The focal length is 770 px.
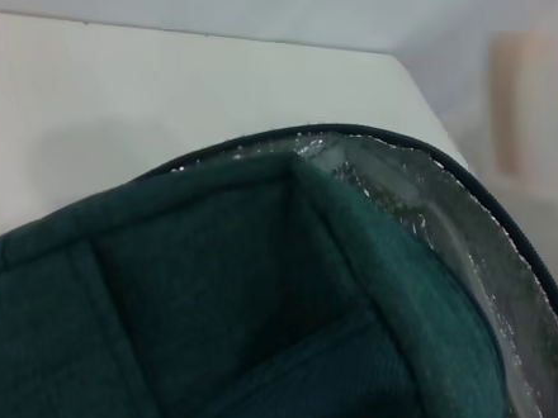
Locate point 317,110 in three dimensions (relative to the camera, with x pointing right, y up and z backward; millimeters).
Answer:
(35, 89, -698)

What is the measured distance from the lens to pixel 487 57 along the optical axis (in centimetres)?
112.0

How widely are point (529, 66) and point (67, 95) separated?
3.000 feet

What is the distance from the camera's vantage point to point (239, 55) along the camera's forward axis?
2.099 ft

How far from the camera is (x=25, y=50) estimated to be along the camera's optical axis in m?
0.451

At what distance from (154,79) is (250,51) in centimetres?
14.5

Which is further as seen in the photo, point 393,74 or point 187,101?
point 393,74

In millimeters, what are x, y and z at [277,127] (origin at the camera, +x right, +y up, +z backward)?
(-1, 67, -631)

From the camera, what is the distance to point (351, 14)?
73.0cm

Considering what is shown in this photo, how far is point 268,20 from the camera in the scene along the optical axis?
65.0 centimetres

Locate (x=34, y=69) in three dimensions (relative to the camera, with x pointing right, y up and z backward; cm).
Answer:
(-14.5, 8.3, -44.9)

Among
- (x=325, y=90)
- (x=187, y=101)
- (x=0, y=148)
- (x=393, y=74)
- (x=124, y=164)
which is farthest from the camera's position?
(x=393, y=74)

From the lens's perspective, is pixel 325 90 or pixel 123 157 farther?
pixel 325 90

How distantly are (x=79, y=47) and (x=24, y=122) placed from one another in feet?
0.292

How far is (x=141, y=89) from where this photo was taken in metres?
0.519

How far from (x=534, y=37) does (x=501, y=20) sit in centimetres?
15.7

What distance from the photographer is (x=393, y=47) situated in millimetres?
885

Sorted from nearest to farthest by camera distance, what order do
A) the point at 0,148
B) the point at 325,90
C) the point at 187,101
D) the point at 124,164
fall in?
the point at 0,148
the point at 124,164
the point at 187,101
the point at 325,90

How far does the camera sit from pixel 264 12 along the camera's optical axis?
630 mm

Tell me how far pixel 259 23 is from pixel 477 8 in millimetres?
353

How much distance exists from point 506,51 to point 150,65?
74.4 centimetres

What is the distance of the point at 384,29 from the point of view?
0.816 meters

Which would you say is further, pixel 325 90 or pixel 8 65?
pixel 325 90
